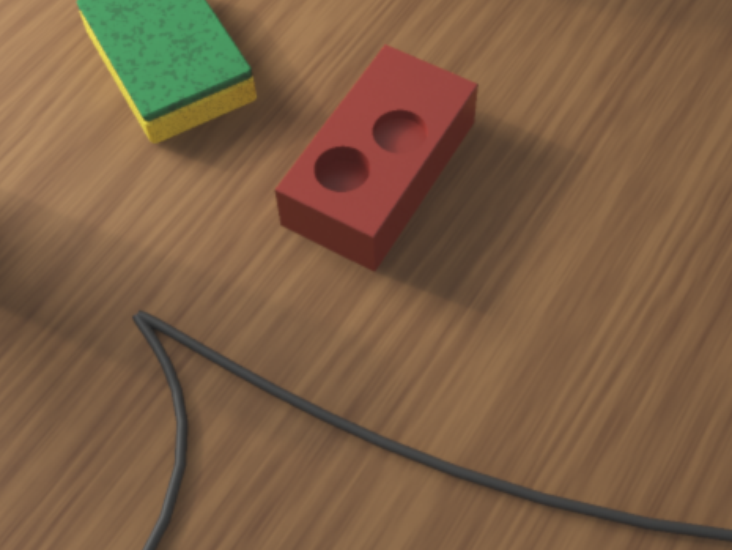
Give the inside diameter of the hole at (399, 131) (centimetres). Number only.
2.6

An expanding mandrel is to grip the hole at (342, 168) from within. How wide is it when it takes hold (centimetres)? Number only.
2.6

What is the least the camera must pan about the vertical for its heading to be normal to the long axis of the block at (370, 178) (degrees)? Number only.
60

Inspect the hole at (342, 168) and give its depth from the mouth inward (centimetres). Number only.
1.2

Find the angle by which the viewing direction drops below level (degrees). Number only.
60

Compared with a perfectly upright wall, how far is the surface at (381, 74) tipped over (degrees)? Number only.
90

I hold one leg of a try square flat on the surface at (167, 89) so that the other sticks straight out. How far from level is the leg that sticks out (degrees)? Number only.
90

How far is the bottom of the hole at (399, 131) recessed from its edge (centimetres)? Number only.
0.7

